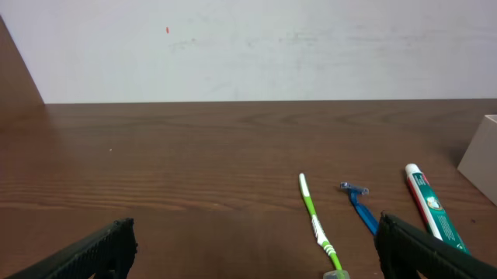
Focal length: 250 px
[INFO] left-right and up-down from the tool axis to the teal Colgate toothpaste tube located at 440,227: right: 21cm, then down: 13cm
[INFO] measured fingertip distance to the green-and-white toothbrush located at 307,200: 24cm
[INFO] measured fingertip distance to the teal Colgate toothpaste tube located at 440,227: 28cm
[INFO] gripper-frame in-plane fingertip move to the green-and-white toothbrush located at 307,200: right: 7cm, then down: 14cm
